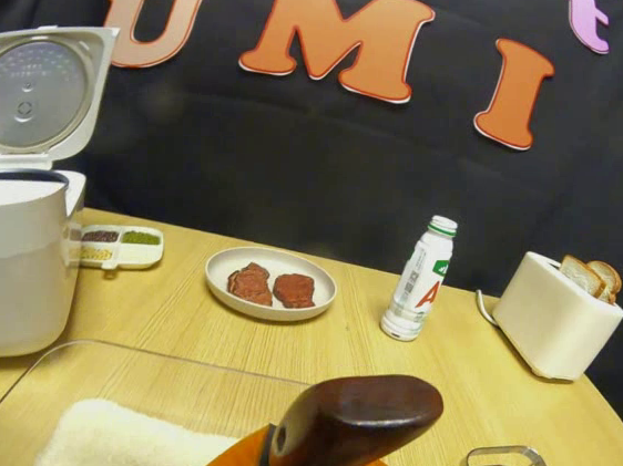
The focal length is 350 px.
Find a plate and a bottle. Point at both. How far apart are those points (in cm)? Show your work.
Plate: pixel (286, 265), depth ≈ 62.7 cm
Bottle: pixel (425, 272), depth ≈ 45.5 cm
Difference across the image ≈ 19.1 cm
Depth difference = 62.7 - 45.5 = 17.2 cm
Straight-line distance = √(difference across the image² + depth difference²) = √(19.1² + 17.2²) = 25.7 cm
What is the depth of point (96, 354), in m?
0.335
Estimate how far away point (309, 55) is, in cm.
59.3
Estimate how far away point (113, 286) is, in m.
0.481
